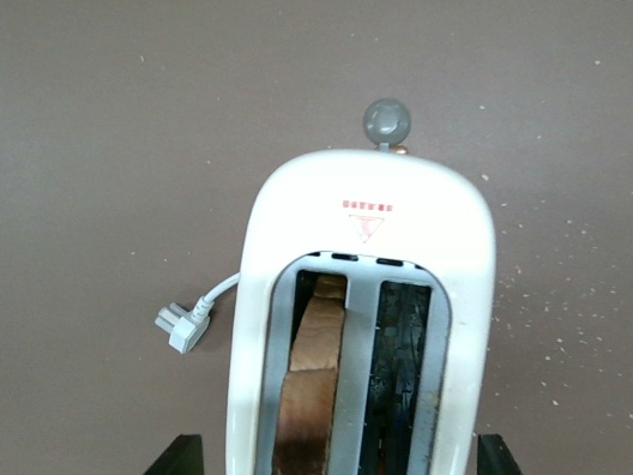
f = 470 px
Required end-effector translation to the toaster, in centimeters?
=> right 0.7 cm, up 7.6 cm and forward 6.4 cm
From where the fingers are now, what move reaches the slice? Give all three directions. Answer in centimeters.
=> left 1.1 cm, up 0.9 cm and back 0.0 cm
